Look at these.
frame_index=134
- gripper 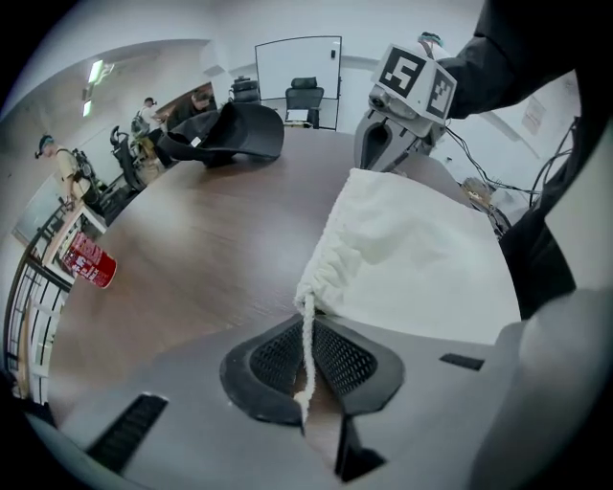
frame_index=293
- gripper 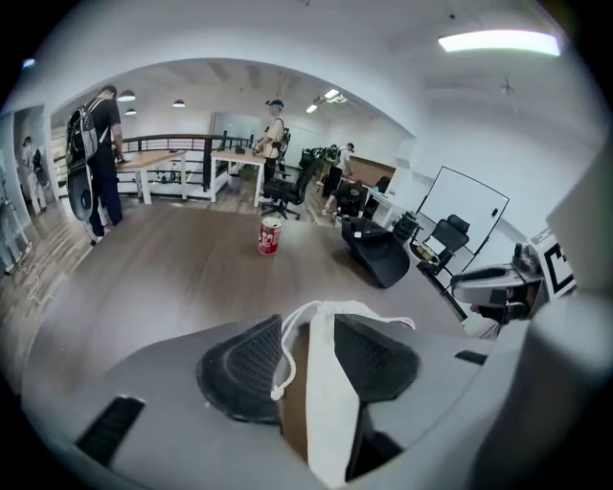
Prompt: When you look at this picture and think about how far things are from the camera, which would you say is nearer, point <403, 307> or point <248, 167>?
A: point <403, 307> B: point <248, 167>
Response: A: point <403, 307>

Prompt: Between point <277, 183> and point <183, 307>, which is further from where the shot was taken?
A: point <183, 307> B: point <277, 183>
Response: B: point <277, 183>

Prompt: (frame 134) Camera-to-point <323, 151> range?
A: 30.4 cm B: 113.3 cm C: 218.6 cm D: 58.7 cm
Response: A: 30.4 cm

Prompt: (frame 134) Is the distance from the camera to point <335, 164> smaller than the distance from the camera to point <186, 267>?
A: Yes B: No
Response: B: No

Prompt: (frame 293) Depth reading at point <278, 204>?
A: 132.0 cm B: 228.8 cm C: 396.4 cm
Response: B: 228.8 cm

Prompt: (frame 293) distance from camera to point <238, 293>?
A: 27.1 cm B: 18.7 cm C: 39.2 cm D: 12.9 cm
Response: A: 27.1 cm

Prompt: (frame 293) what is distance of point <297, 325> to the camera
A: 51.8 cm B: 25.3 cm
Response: B: 25.3 cm

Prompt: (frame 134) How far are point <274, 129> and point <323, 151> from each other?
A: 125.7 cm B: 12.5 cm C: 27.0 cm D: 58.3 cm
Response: B: 12.5 cm

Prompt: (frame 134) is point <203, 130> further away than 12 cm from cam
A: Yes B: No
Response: A: Yes

